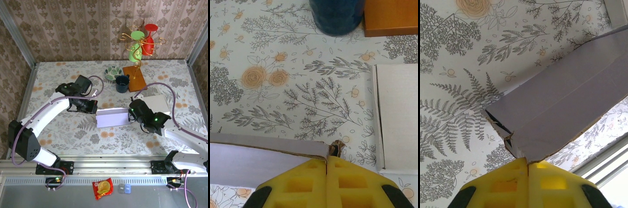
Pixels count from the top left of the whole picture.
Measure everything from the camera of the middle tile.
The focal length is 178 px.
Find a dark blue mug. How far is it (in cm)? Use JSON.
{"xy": [336, 10], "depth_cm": 23.9}
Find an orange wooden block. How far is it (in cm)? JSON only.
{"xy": [402, 10], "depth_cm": 27.9}
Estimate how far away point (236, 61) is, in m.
0.30
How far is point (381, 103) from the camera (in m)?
0.21
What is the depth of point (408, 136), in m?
0.20
